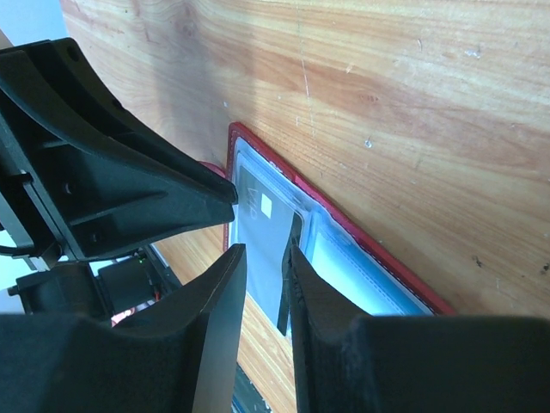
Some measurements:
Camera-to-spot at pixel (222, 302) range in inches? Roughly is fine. ~4 in
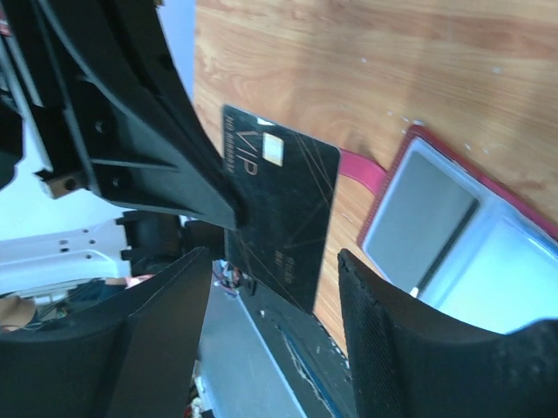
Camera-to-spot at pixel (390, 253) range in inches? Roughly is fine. ~10 in
